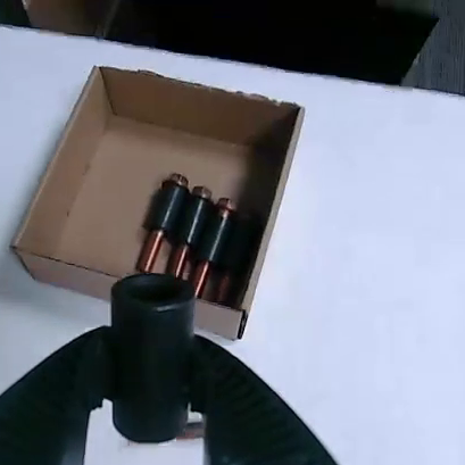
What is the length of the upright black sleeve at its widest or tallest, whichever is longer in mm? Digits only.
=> 44
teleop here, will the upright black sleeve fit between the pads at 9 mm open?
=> no
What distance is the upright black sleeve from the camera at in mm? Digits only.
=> 123
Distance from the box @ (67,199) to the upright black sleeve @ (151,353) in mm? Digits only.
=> 262
